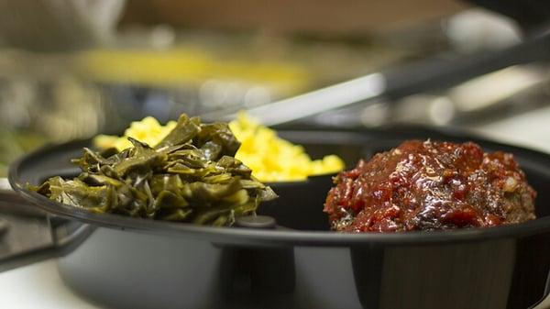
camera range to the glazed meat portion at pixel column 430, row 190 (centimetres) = 49.0
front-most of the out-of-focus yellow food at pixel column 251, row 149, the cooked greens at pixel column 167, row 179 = cooked greens
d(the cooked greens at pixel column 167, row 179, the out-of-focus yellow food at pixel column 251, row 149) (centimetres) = 14.7
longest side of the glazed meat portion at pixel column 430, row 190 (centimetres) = 8.3
